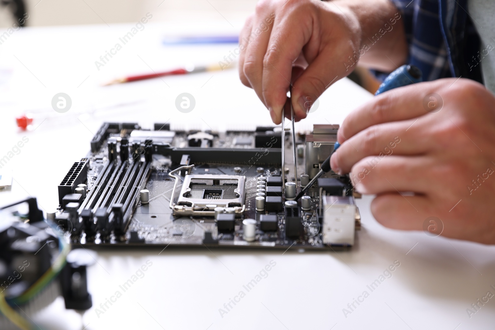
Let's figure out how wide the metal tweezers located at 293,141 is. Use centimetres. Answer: 1.0 centimetres
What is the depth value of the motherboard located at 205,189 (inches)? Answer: 20.2 inches
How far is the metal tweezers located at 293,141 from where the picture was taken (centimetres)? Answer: 52.6 centimetres
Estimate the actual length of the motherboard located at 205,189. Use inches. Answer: 8.4 inches
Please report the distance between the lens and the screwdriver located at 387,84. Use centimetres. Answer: 50.7 centimetres
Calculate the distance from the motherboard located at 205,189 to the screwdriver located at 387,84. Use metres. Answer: 0.152 metres
